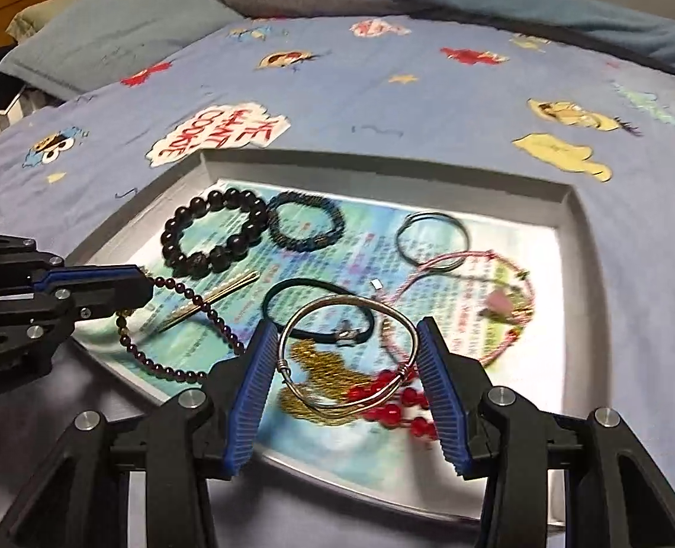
Give the range difference of the surface at (387, 370) relative to the surface at (265, 545).
Answer:
My estimate is 2.1 inches.
The surface at (572, 186) is less than 4 inches from camera, true? Write 1 for yes and 0 for no.
Answer:
0
What is the distance between the camera and the surface at (110, 19)?
Answer:
Maybe 25.3 inches.
Determine the distance from the surface at (572, 186) to the surface at (387, 370).
Answer:
I get 6.0 inches.
Please tell me the depth of the surface at (69, 377) as seen from the camera.
Answer:
Estimated at 6.5 inches.
Check whether the distance from the camera to the surface at (522, 156) is below 7.5 inches. Write 1 for yes and 0 for no.
Answer:
0
Tell me if the surface at (237, 496) is nearer to the camera than 2.9 inches. Write 1 for yes and 0 for no.
Answer:
0
